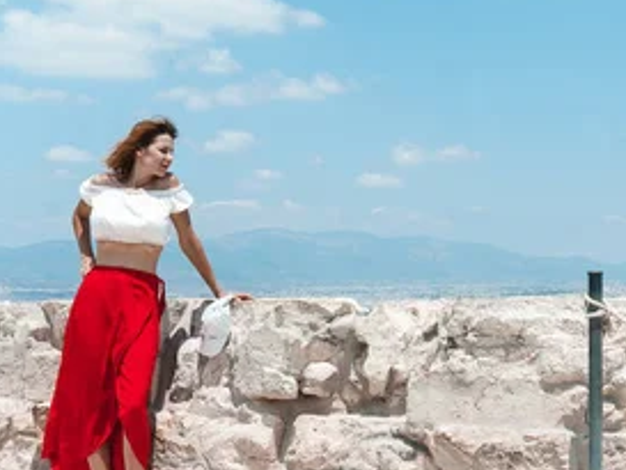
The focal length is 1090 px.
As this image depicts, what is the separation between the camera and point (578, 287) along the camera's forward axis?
12.7 ft

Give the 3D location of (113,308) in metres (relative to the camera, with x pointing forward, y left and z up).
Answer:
(4.55, 0.80, -0.30)

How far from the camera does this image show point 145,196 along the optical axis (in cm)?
467

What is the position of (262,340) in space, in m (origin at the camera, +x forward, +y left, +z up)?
(4.29, 0.19, -0.41)

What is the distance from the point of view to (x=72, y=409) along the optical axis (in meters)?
4.59

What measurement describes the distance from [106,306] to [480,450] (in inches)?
66.4

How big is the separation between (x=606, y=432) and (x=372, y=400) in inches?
37.9

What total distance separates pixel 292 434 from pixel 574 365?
1.20 m

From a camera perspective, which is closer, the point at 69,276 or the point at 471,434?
the point at 471,434

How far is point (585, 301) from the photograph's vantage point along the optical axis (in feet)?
11.7

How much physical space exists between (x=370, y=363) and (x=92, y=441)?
122cm

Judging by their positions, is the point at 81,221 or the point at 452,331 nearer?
the point at 452,331

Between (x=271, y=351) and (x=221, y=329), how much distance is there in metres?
0.29

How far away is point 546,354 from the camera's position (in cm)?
368

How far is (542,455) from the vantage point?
3.62 metres

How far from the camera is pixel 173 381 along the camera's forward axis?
4.66 metres

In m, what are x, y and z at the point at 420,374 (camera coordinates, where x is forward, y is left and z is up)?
(3.97, -0.39, -0.51)

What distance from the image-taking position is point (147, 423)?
14.9ft

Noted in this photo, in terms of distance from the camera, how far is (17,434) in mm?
4990

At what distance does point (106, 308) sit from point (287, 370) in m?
0.83
